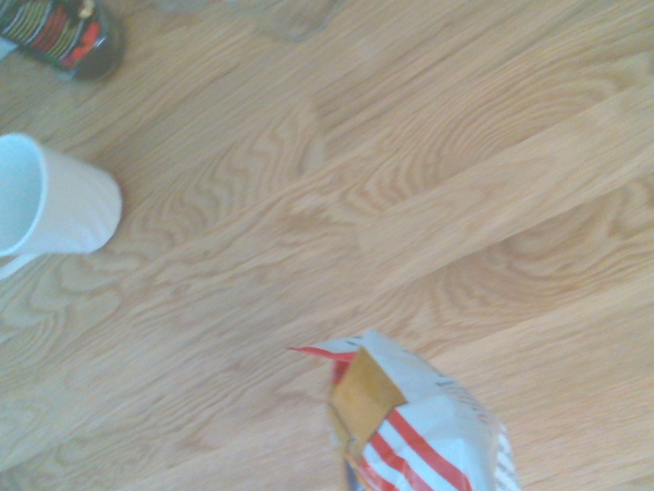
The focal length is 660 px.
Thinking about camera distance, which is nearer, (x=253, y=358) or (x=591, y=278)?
(x=591, y=278)

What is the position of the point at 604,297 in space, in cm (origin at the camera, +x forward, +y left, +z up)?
(37.4, -15.6, -2.9)

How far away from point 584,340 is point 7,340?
0.458 meters

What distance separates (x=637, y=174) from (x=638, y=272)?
5.5 centimetres

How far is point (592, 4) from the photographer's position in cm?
38.6

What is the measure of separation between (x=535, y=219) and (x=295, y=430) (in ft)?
0.687

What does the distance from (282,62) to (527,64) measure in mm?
172

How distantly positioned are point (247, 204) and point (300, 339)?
0.105m

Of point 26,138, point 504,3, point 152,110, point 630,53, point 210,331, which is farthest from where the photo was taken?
point 152,110

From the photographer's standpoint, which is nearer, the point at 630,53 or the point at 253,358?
the point at 630,53

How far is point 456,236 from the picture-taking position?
0.410 meters

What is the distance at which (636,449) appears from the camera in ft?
1.193

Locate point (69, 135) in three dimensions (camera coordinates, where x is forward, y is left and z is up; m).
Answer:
(0.556, 0.215, 0.092)

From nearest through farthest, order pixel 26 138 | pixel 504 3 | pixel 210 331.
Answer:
pixel 504 3 → pixel 26 138 → pixel 210 331

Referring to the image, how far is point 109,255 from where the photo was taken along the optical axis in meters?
0.528

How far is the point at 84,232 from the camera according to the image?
0.487 meters

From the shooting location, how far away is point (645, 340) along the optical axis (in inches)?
14.35

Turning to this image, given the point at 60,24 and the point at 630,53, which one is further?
the point at 60,24

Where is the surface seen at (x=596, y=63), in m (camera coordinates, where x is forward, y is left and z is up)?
(0.382, -0.156, 0.105)

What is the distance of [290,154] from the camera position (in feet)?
1.525

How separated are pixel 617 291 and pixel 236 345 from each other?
0.252 meters

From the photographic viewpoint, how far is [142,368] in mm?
506

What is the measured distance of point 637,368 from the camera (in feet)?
1.199
